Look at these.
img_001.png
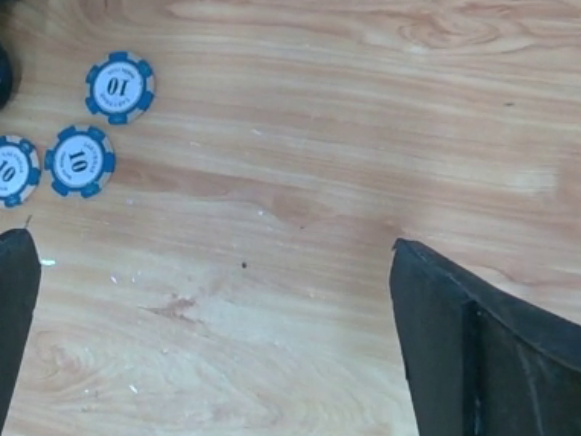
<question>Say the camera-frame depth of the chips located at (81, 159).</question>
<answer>33.5cm.</answer>
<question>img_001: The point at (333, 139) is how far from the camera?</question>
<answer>31.9cm.</answer>
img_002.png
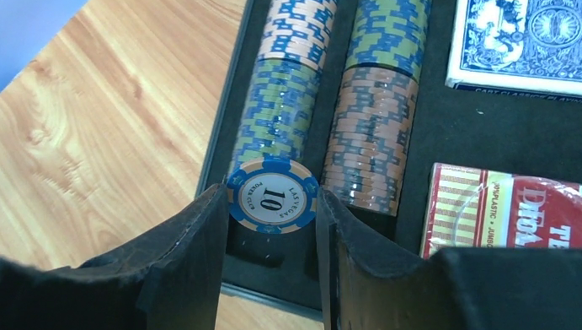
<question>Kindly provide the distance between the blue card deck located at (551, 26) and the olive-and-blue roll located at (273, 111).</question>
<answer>13.8cm.</answer>
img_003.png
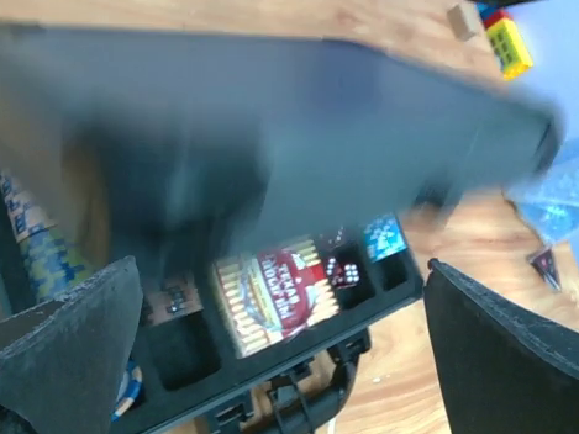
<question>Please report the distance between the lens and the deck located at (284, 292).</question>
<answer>36.6cm.</answer>
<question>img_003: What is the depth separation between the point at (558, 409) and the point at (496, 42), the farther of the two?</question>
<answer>86.5cm.</answer>
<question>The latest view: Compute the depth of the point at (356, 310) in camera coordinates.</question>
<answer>41.4cm.</answer>
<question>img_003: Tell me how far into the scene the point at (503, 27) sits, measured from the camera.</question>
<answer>93.6cm.</answer>
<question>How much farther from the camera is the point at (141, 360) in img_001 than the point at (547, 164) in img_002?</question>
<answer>16.0cm.</answer>
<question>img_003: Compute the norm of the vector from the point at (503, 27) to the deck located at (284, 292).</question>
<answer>78.9cm.</answer>
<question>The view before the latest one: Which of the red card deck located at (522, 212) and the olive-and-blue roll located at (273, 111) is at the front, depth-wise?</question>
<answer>The red card deck.</answer>
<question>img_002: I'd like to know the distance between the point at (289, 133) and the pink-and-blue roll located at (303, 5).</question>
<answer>7.1cm.</answer>
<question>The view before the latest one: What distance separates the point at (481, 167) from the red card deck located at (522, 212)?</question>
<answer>2.7cm.</answer>
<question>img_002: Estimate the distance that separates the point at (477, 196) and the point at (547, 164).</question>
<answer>3.8cm.</answer>
